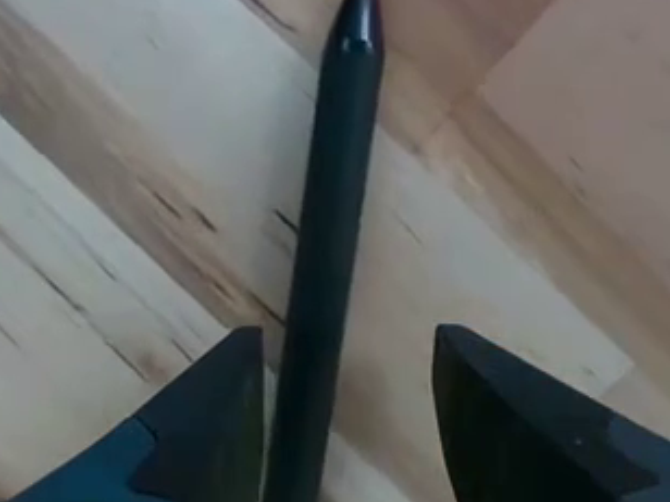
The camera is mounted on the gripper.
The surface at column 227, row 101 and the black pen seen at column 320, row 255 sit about 0.031 m from each other.
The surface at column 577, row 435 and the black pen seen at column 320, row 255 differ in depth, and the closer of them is the surface at column 577, row 435.
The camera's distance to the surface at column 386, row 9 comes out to 0.115 m.
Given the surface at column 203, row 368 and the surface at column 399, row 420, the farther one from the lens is the surface at column 399, row 420.
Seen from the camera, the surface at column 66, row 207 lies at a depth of 0.126 m.
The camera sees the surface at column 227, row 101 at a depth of 0.120 m.
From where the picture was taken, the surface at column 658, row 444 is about 0.072 m away.
